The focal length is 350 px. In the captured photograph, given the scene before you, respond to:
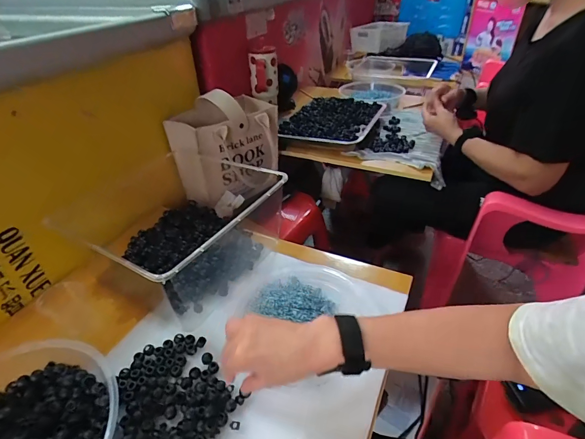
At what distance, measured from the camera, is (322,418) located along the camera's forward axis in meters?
0.454

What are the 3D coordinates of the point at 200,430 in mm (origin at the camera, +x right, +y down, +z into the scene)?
(-116, 266, 437)

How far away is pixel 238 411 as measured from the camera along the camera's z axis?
45.9 cm

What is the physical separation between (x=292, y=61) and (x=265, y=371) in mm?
1224

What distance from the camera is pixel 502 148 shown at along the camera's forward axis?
762 millimetres

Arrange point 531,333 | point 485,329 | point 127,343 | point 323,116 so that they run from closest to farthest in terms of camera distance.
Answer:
1. point 531,333
2. point 485,329
3. point 127,343
4. point 323,116

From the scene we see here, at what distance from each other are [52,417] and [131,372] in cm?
9.9

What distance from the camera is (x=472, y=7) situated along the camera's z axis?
5.115 ft

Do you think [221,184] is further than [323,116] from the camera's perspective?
No

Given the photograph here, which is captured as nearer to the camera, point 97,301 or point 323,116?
point 97,301

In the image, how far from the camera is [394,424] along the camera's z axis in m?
0.741

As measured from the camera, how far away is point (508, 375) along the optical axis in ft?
1.212

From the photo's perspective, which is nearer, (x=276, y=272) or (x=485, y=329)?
(x=485, y=329)

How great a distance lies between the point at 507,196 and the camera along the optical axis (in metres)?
0.787

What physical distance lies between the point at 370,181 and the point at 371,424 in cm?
86.3

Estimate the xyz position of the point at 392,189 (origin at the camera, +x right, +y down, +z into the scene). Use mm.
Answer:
(284, -86, 980)

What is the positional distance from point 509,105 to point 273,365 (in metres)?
0.817

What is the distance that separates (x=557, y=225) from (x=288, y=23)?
1.027 metres

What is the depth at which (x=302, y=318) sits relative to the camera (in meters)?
0.537

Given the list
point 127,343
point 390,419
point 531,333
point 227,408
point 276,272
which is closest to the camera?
point 531,333

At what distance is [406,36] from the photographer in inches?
61.56

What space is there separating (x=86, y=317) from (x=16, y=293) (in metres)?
0.140

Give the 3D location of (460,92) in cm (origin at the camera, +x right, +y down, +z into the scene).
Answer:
(45.0, -34.0, 93.0)
